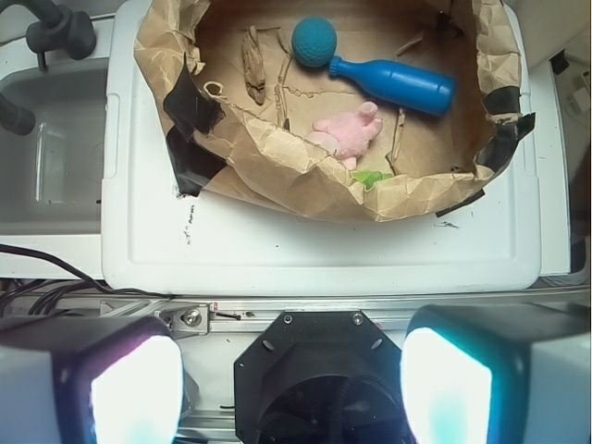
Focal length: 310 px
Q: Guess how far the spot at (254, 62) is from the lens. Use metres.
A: approx. 0.257 metres
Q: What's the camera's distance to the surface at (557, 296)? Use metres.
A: approx. 0.259 metres
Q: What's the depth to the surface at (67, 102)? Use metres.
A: approx. 0.290 metres
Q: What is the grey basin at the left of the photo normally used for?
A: Washing things
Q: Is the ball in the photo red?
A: No, the ball is blue.
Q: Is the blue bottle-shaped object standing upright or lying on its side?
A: It is lying on its side.
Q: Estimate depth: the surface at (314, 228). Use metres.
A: approx. 0.267 metres
